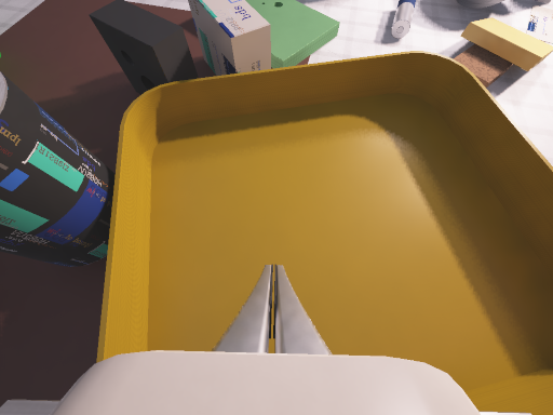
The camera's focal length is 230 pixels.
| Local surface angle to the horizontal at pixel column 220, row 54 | 90 deg |
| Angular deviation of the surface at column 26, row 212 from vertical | 0 deg |
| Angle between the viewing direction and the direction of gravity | 25 deg |
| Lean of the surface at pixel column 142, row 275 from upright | 0 deg |
